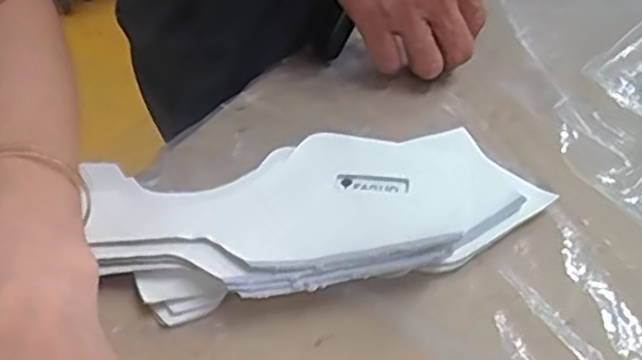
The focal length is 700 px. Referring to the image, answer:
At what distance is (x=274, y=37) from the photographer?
0.489 meters

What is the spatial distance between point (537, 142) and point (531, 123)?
0.020 metres

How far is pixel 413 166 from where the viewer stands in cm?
35.5

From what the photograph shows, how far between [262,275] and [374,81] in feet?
0.785

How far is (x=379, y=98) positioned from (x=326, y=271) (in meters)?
0.201

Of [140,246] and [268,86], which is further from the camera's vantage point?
[268,86]

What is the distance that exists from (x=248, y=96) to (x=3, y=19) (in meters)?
0.167

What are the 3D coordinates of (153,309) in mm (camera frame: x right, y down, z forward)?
(-72, 56, 302)

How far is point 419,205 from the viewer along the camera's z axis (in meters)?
0.332

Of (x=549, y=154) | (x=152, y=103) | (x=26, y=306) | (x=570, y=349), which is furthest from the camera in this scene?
(x=152, y=103)

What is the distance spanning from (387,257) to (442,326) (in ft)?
0.123

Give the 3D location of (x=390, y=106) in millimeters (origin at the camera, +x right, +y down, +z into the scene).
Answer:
(45, -47, 455)

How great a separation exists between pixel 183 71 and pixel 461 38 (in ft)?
0.666

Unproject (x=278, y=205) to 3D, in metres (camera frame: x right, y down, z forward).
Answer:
(-0.021, 0.013, 0.347)

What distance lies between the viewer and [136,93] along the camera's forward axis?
0.597 m

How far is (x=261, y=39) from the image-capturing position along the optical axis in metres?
0.487

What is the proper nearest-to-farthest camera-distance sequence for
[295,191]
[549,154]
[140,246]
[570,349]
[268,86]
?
1. [570,349]
2. [140,246]
3. [295,191]
4. [549,154]
5. [268,86]

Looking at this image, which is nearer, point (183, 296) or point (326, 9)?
point (183, 296)

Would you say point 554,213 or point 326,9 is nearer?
point 554,213

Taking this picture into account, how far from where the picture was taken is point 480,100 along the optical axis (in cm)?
45.4

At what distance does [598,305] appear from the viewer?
30.6 cm

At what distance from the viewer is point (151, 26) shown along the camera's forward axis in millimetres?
530

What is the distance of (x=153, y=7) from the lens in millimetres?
518
